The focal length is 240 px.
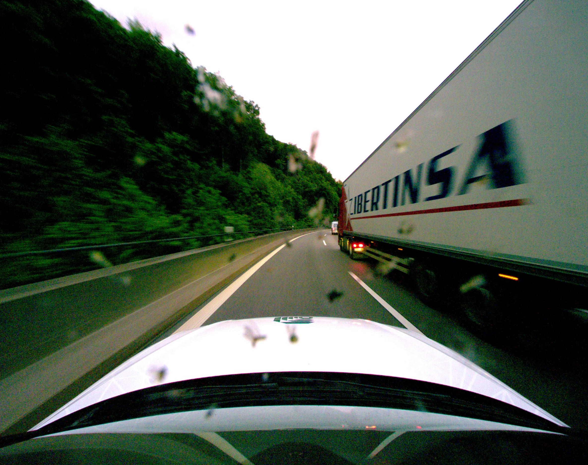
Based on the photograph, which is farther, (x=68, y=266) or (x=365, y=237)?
(x=68, y=266)

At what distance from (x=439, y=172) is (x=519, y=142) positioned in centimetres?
148

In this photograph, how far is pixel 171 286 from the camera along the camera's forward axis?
5.01m

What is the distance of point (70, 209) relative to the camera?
27.5 meters

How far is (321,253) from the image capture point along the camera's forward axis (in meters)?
13.7

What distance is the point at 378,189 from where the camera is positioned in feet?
23.6

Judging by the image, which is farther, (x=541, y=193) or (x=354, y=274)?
(x=354, y=274)

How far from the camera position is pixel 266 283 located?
655 cm

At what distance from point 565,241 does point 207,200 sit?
4149 cm

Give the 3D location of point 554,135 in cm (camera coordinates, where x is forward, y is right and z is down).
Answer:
(223, 240, -88)

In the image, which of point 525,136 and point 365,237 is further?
point 365,237

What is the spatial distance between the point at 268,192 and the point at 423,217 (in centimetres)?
5183

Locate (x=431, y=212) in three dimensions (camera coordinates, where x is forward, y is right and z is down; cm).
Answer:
(437, 247, -37)

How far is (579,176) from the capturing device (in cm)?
206

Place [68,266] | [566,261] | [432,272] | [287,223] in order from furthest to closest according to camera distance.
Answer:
[287,223], [68,266], [432,272], [566,261]

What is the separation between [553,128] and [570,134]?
184mm

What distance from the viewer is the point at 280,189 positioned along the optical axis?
2529 inches

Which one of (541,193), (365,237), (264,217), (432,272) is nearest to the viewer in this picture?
(541,193)

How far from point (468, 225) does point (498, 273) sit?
719mm

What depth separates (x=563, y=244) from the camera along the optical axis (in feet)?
7.27

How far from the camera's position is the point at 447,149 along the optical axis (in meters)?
3.82

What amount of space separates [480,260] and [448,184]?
1.30 metres

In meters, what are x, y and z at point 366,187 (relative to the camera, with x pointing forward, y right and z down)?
(8.50, 2.57, -1.58)
